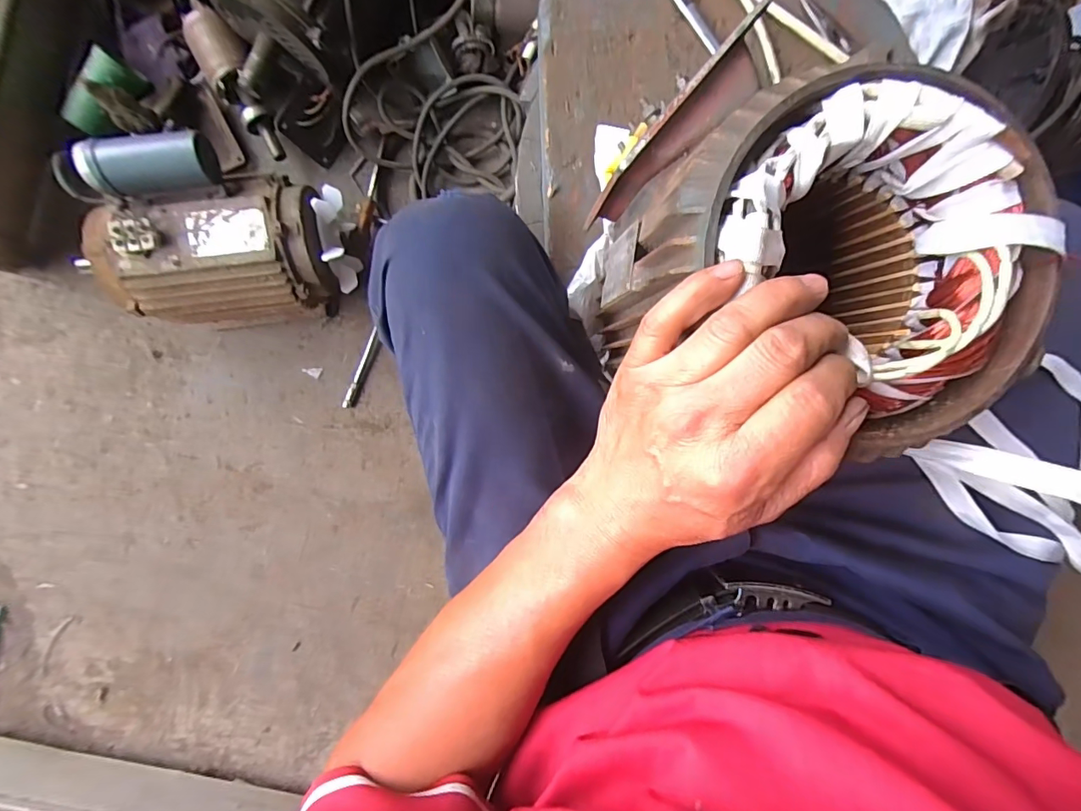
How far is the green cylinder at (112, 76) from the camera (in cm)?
63.0
